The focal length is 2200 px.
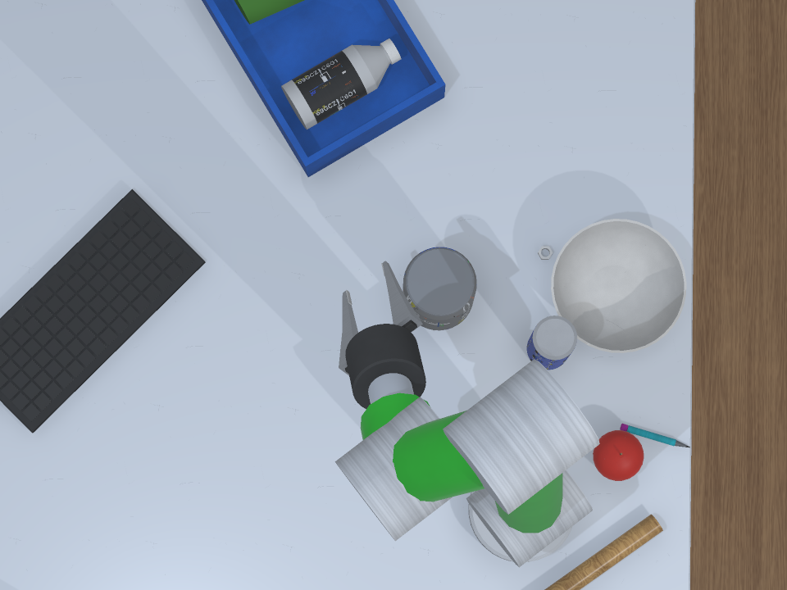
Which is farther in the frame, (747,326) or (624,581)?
(747,326)

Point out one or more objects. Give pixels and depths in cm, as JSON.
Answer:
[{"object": "keyboard", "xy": [88, 307], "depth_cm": 273.2}, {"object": "can", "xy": [552, 342], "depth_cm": 260.6}]

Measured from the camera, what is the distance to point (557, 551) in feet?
8.88

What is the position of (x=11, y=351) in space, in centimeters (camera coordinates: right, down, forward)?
(-47.4, 7.1, 272.5)

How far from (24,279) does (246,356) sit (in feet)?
0.97

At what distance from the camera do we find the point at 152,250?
2.74m

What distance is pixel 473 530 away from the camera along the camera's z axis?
106.11 inches

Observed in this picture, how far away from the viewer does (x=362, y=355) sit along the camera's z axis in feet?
7.49

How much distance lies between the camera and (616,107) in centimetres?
277.8

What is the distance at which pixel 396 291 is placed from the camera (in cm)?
235.9

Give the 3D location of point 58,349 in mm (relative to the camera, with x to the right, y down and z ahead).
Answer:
(-415, 68, 2725)

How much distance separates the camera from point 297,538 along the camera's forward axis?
8.895ft

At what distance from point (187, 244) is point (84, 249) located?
12.7cm

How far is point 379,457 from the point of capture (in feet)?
7.08

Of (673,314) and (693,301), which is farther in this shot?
(693,301)

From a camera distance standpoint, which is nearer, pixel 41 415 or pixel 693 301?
pixel 41 415

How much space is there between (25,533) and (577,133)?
849 mm

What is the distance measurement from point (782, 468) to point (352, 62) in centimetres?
120.5
